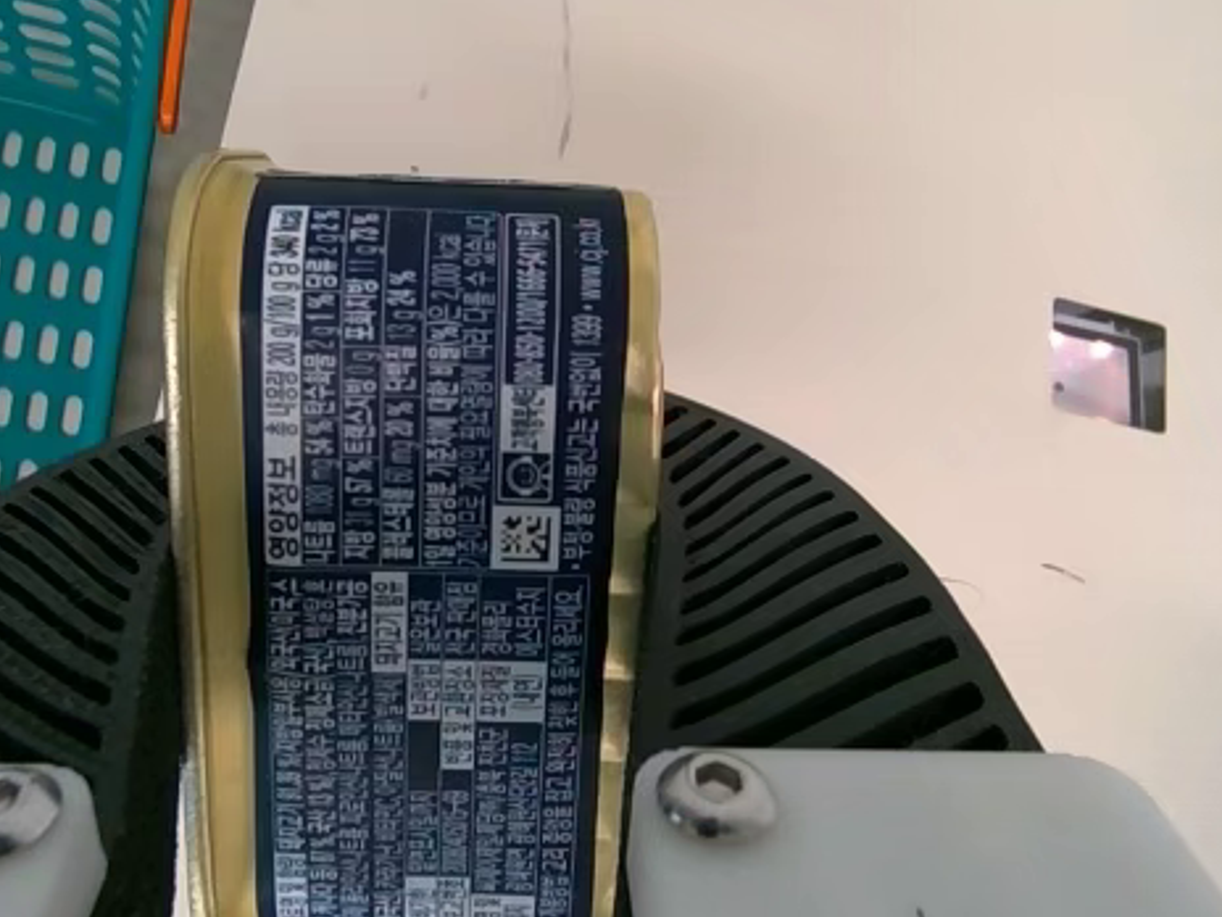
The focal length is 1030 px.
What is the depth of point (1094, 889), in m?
0.060
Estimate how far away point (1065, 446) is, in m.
0.443
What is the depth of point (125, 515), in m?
0.106
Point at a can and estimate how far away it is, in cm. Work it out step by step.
Location: (446, 575)
Endpoints: (180, 558), (645, 545)
Size in the image = sqrt((645 - 180)^2 + (558 - 545)^2) = 465 px
Real size ≈ 4.7 cm
Depth = focal length * real size / size in the image = 1030 * 4.7 / 465 = 10.4 cm
